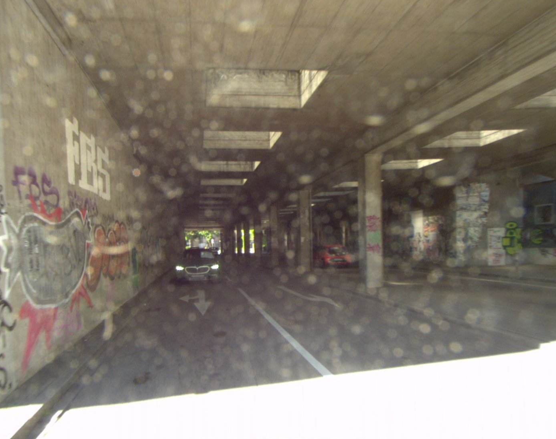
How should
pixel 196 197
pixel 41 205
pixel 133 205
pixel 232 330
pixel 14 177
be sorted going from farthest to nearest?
pixel 196 197 → pixel 133 205 → pixel 232 330 → pixel 41 205 → pixel 14 177

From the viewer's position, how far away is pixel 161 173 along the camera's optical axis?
1577 centimetres

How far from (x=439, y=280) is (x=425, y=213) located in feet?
26.3

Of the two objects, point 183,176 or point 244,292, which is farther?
point 183,176

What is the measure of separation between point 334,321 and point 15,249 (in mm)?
6245

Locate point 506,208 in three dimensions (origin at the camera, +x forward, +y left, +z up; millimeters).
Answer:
(20845, -11410, 430)

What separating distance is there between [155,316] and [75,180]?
4230 mm

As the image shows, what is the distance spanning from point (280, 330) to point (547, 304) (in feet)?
23.5

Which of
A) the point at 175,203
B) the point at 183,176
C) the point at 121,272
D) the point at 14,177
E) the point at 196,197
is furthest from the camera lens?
the point at 175,203

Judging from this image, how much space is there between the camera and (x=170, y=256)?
83.8 feet

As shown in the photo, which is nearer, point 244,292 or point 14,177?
point 14,177

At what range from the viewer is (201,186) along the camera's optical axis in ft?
64.9

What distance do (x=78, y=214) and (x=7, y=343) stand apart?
3064mm

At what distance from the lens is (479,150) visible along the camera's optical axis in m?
14.8

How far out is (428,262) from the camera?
22806 mm

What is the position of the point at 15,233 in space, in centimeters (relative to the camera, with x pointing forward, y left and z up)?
(377, 300, -14)

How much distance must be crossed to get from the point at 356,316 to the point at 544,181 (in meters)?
16.3

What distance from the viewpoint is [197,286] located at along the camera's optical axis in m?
14.8

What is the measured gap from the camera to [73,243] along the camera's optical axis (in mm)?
5515

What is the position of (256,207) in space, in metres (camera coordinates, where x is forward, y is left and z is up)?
(31.32, 2.17, 0.94)

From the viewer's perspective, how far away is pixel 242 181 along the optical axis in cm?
1817

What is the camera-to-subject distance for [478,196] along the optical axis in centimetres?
2060

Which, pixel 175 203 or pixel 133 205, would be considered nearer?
pixel 133 205
